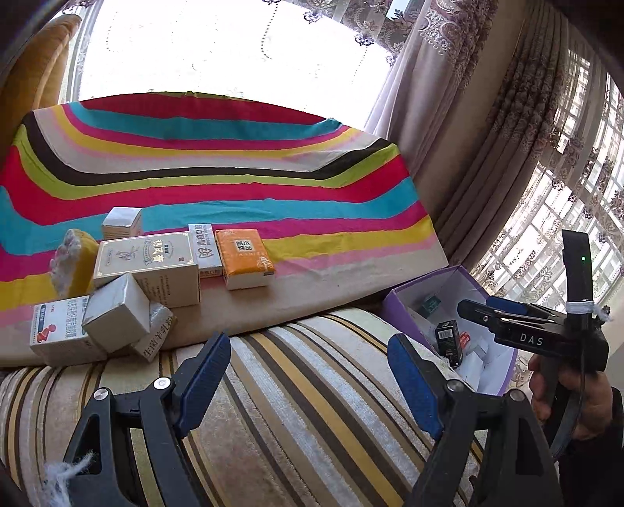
point (250, 449) z-depth ... 4 inches
distance camera to point (490, 391) ... 11 inches
point (368, 185) compared to point (408, 453), nearer ... point (408, 453)
